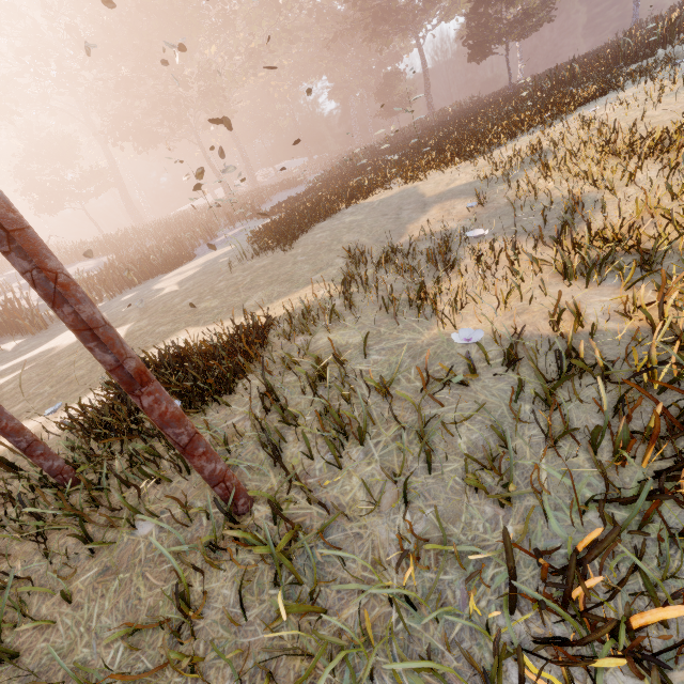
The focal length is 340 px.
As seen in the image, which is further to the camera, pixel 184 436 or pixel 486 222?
pixel 486 222

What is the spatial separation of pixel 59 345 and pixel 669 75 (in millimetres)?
18228

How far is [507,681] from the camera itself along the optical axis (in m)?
1.33

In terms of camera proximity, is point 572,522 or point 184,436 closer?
point 572,522

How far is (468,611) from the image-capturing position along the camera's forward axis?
60.6 inches

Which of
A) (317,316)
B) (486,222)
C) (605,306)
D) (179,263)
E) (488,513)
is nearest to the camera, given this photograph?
(488,513)

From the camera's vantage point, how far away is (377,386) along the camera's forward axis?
2756mm

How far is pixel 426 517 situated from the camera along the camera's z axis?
6.39 feet

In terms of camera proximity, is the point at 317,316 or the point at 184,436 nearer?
the point at 184,436

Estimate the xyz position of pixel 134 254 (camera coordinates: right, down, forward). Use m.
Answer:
(-14.24, -5.97, 23.42)

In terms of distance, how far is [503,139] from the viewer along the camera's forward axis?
10.0 metres

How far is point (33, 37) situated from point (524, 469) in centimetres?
5634

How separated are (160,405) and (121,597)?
134 cm

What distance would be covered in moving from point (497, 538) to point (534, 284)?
329 centimetres

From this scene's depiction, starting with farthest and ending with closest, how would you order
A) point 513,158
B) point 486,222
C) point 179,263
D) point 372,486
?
point 179,263 → point 513,158 → point 486,222 → point 372,486

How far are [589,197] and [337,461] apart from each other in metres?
6.27

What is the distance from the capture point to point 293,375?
3713mm

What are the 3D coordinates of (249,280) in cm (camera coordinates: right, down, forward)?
(-231, -153, 854)

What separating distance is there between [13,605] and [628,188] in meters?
8.54

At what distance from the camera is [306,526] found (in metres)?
2.17

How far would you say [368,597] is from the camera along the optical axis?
68.2 inches

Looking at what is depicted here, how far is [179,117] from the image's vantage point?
3850 cm

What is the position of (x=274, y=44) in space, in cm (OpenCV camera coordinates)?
(-907, -3979, 4572)
